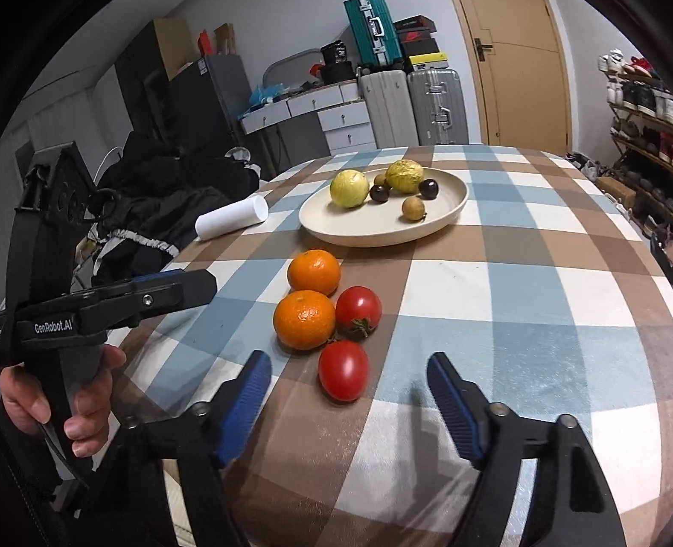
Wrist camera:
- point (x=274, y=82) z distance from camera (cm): 184.4
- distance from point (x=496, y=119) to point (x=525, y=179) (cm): 205.0
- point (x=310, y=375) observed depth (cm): 15.8
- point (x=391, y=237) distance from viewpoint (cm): 21.6
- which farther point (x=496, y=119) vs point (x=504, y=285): point (x=496, y=119)
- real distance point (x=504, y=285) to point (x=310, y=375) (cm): 15.5
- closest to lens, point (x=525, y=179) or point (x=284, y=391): point (x=284, y=391)
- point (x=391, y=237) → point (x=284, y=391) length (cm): 14.7
